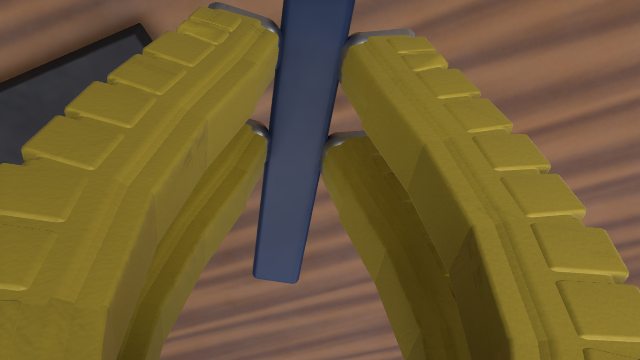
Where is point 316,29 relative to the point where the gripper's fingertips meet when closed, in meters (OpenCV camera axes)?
(0.004, -0.015, -0.016)

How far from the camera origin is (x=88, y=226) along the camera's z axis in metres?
0.077

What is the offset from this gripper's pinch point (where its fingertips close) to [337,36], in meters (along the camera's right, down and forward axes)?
(0.008, -0.014, -0.015)

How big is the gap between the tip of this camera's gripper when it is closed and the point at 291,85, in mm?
7

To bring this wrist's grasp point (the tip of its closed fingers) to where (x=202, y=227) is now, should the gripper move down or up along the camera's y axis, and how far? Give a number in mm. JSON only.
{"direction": "down", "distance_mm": 30}

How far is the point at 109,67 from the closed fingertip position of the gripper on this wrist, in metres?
0.372

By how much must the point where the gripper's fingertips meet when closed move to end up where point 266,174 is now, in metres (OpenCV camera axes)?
(-0.011, 0.018, 0.015)

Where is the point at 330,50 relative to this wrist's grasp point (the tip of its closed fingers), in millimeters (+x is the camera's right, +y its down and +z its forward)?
(7, -11, -13)

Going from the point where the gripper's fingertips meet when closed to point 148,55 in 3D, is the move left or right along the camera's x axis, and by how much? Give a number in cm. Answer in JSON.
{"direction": "left", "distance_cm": 2.9}

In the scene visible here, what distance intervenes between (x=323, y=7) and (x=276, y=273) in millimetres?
95

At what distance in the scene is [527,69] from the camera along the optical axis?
0.497m

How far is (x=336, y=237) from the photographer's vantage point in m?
0.636

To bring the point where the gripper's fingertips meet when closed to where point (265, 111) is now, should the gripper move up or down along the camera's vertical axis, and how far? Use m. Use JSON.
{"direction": "up", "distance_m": 0.044}

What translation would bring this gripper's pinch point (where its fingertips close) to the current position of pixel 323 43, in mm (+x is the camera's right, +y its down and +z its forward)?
(5, -12, -14)

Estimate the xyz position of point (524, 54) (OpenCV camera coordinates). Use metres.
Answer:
(0.177, -0.108, 0.487)

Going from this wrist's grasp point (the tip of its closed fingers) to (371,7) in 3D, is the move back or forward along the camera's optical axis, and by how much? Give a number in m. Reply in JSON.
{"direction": "forward", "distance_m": 0.313}

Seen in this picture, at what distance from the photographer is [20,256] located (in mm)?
71

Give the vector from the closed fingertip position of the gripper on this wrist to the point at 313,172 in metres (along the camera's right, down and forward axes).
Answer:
(0.003, 0.017, 0.013)
